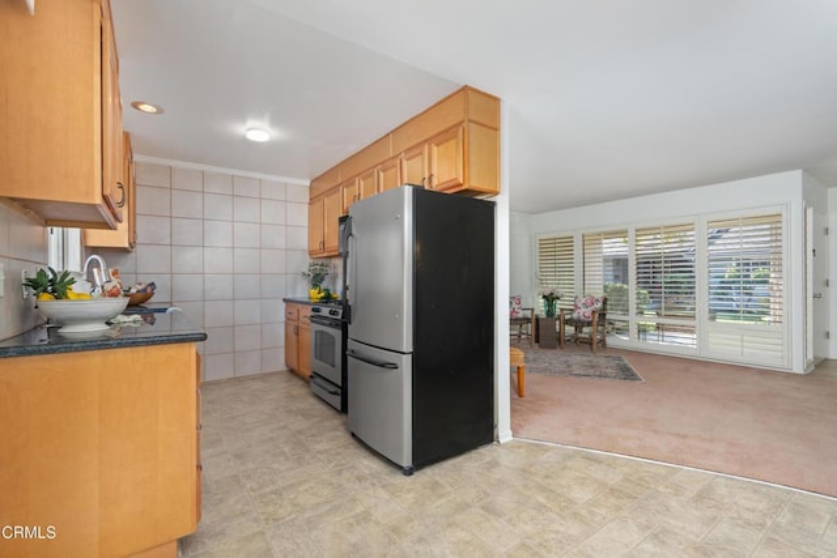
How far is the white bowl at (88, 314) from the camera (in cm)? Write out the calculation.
Edge pixels: (38, 309), (127, 305)
Real size ≈ 35.9 cm
Size in pixels = √((127 - 38)² + (309 - 305)²) = 89 px
Focal length ≈ 380 px
Depth = focal length · real size / size in pixels = 380 · 35.9 / 89 = 153.3 cm
